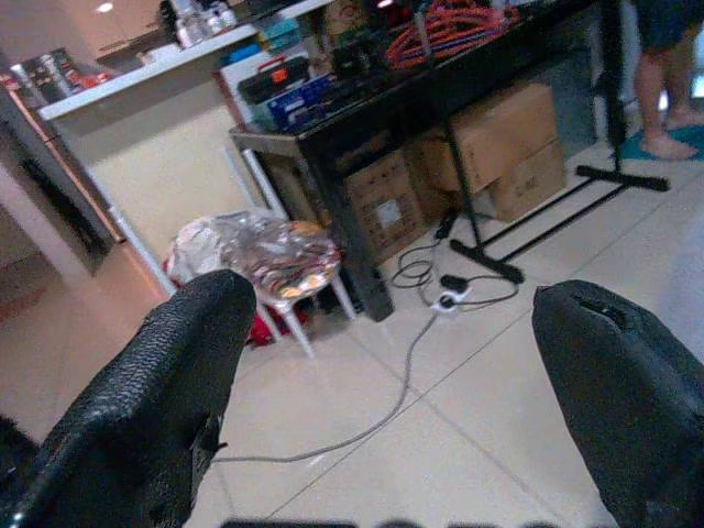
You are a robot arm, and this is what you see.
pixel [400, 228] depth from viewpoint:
69 in
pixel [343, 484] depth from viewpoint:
41 in
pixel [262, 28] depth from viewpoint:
60 in
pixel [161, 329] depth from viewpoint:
3 in
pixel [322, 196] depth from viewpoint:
50 in
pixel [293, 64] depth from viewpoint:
59 in
